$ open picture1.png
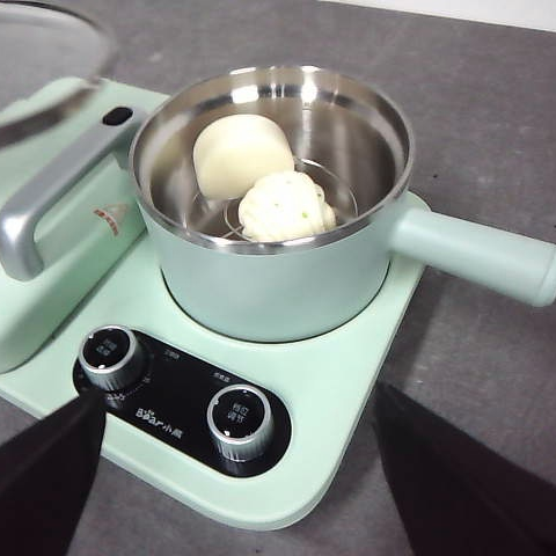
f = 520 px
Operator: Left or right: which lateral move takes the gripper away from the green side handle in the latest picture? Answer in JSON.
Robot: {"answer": "left"}
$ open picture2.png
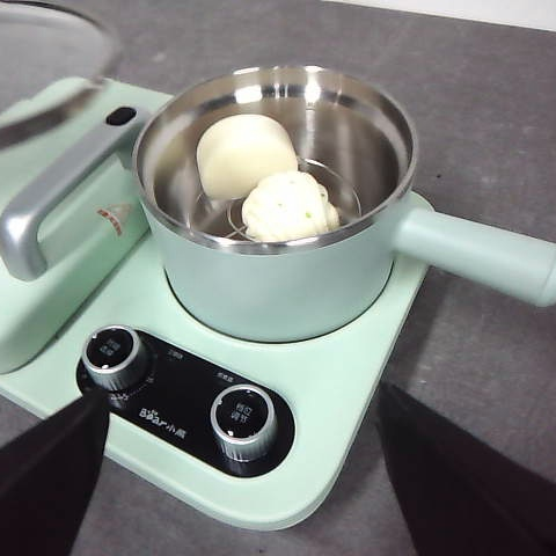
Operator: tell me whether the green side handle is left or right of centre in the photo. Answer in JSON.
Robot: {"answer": "right"}
